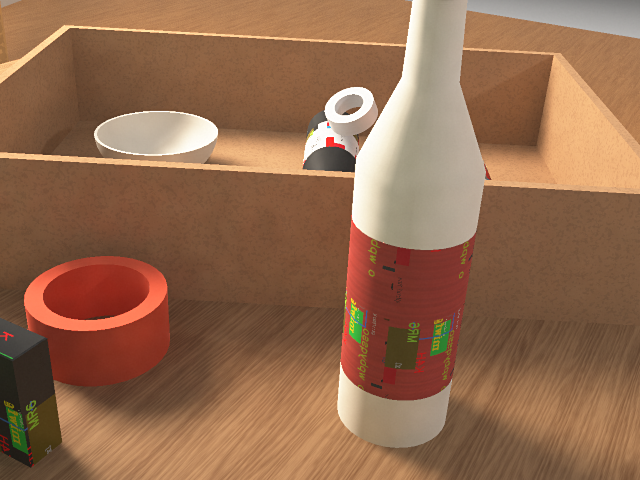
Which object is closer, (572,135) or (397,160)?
(397,160)

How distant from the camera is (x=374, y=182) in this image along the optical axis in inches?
17.41

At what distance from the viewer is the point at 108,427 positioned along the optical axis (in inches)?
20.63

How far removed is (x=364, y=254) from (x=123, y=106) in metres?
0.62

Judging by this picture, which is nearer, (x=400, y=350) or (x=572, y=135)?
(x=400, y=350)

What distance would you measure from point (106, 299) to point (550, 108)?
1.915ft

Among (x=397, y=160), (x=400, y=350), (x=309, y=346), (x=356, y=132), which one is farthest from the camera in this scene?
(x=356, y=132)

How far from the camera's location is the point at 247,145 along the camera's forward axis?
957 millimetres

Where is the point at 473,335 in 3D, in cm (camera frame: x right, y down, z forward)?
(12.4, 7.7, 63.7)

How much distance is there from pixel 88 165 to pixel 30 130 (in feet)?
0.90

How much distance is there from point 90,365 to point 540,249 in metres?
0.35

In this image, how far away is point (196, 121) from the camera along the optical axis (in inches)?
35.65

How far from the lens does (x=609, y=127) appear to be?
0.74m

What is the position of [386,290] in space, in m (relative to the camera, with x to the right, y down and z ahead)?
(0.039, 0.030, 0.466)

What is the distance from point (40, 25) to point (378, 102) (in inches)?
143.90

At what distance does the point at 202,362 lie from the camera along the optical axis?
589mm

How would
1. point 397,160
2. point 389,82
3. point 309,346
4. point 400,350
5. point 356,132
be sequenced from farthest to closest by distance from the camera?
point 389,82, point 356,132, point 309,346, point 400,350, point 397,160

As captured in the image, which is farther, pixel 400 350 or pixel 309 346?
pixel 309 346

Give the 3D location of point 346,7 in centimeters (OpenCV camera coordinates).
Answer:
(16.3, -143.3, 487.3)

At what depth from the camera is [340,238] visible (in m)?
0.63

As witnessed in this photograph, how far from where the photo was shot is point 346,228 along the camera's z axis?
2.050 ft

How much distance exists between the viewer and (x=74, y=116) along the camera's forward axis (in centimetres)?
98.2

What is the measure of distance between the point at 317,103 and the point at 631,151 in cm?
41.4
